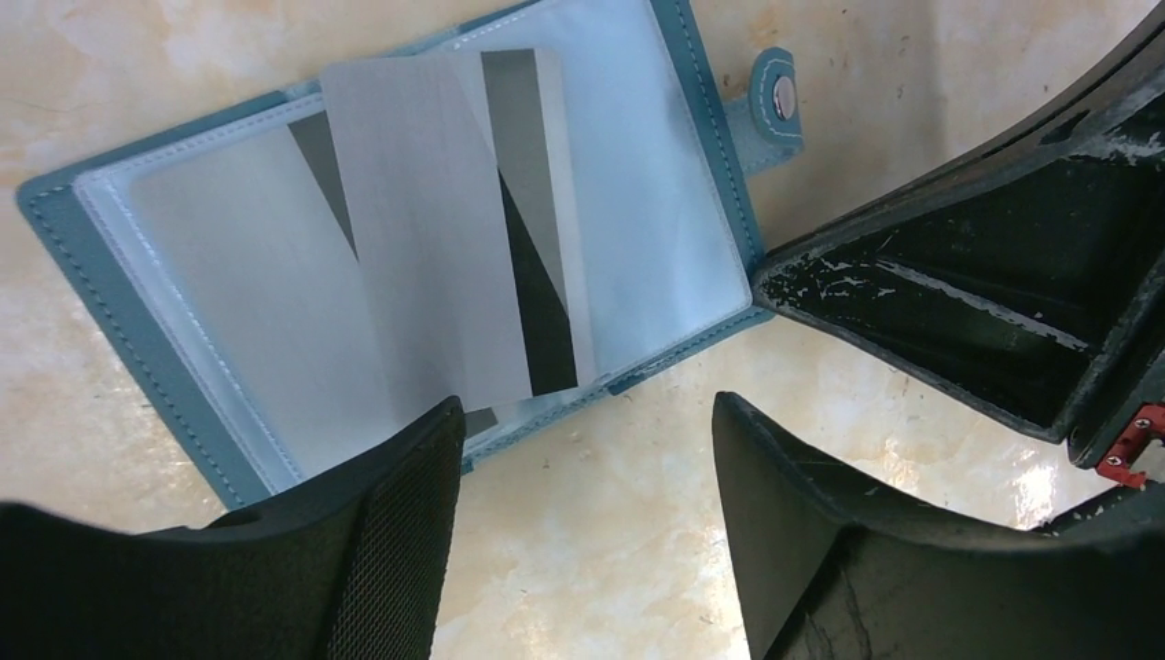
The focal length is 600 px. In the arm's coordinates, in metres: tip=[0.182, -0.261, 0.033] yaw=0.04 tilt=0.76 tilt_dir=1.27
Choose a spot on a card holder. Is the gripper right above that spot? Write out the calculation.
Card holder: at (216, 282)
Going straight down, the gripper lands at: (575, 392)
Offset right in the picture ≈ -0.086 m
Offset up in the picture ≈ 0.031 m
Picture right, in the arm's axes = (cos(yaw), sin(yaw)) = (cos(0.04), sin(0.04)) = (0.999, 0.040)
Picture up, in the arm's axes = (-sin(yaw), cos(yaw)) = (-0.040, 0.999)
Move = offset right · picture right + offset up · picture up = -0.086 · (0.999, 0.040) + 0.031 · (-0.040, 0.999) = (-0.087, 0.028) m
New position = tip + move = (0.182, -0.261) + (-0.087, 0.028) = (0.095, -0.233) m
Distance to move = √((-0.087)² + 0.028²) = 0.091 m
Lined up (within 0.02 m)? 0.091 ≥ 0.02, so no
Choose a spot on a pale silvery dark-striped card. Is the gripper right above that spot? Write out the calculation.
Pale silvery dark-striped card: at (447, 123)
Going straight down, the gripper lands at: (575, 392)
Offset right in the picture ≈ -0.032 m
Offset up in the picture ≈ 0.068 m
Picture right, in the arm's axes = (cos(yaw), sin(yaw)) = (cos(0.04), sin(0.04)) = (0.999, 0.040)
Picture up, in the arm's axes = (-sin(yaw), cos(yaw)) = (-0.040, 0.999)
Move = offset right · picture right + offset up · picture up = -0.032 · (0.999, 0.040) + 0.068 · (-0.040, 0.999) = (-0.035, 0.067) m
New position = tip + move = (0.182, -0.261) + (-0.035, 0.067) = (0.147, -0.194) m
Distance to move = √((-0.035)² + 0.067²) = 0.076 m
Lined up (within 0.02 m)? 0.076 ≥ 0.02, so no
